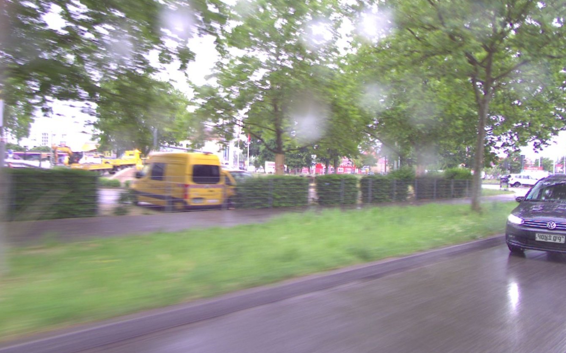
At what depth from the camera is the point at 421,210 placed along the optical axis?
16.0m

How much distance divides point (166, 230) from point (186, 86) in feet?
40.5

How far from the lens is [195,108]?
22.1 meters

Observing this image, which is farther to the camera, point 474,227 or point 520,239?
point 474,227

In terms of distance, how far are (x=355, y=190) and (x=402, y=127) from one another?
1008cm

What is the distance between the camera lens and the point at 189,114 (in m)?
19.9

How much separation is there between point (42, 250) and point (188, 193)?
886cm

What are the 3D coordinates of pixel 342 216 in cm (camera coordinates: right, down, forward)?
(175, 116, 1293)

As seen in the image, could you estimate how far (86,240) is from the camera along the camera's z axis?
8.63 m

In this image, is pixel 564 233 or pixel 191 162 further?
pixel 191 162

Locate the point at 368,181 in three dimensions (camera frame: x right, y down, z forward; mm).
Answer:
(4649, 254, 23958)

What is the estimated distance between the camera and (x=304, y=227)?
10.8m

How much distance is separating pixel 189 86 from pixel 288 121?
8.46 m

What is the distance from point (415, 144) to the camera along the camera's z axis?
3273 centimetres

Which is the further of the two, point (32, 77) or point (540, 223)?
point (32, 77)

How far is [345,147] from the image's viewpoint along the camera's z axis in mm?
25934

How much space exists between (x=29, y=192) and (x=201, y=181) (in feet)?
21.2

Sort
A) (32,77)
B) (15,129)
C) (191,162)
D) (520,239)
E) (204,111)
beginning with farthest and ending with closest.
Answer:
(15,129)
(204,111)
(191,162)
(32,77)
(520,239)

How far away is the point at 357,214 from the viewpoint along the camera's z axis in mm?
14356

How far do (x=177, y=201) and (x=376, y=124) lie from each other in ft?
58.7

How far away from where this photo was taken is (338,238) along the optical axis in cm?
790

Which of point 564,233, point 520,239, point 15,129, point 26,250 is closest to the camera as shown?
point 26,250

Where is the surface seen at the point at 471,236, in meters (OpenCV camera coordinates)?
(4.23, 1.30, 10.04)
